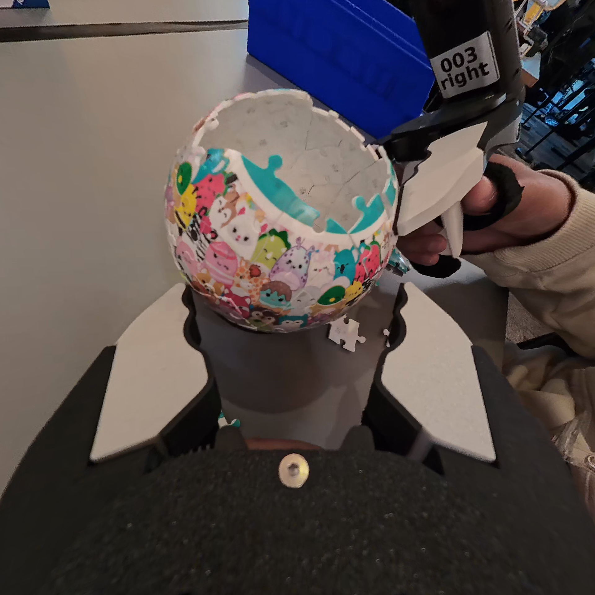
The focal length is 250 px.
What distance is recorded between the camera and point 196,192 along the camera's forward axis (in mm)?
89

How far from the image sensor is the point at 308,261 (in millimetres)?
90

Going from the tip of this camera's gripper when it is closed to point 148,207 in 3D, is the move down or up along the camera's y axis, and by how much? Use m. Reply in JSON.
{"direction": "up", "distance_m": 0.064}

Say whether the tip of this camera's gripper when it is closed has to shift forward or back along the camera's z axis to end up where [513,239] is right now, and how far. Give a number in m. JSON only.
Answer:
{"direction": "forward", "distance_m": 0.067}

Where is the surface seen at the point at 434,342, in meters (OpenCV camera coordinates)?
(0.046, 0.015, 0.084)

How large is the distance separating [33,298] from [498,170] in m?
0.283

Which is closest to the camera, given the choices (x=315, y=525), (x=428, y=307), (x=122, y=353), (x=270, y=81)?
(x=315, y=525)

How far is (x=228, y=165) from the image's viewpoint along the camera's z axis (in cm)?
8.4

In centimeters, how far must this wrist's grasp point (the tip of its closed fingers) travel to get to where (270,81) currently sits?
39.4

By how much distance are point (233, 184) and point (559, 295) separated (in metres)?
0.342

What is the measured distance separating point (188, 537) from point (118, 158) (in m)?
0.277

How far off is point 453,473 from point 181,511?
53 millimetres

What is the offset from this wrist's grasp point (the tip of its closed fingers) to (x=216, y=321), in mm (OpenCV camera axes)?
(-58, 27, 39)

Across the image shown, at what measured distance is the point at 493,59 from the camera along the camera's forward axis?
0.156 metres

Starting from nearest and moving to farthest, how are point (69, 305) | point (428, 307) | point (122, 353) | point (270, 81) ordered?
point (122, 353)
point (428, 307)
point (69, 305)
point (270, 81)

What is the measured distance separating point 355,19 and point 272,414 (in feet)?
1.490

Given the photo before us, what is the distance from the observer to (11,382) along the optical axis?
0.430 feet

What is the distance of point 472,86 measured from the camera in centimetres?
17.4

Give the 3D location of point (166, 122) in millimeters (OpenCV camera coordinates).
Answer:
(-137, -182, 260)

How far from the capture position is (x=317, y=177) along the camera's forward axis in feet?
0.374

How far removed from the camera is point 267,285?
0.094m

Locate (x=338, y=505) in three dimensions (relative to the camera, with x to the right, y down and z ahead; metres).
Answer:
(0.007, 0.037, 0.044)

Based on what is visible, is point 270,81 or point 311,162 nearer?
point 311,162

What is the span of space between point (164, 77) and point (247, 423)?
1.263ft

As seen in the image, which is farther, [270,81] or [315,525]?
[270,81]

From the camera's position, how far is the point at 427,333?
0.088m

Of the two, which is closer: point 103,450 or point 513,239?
point 103,450
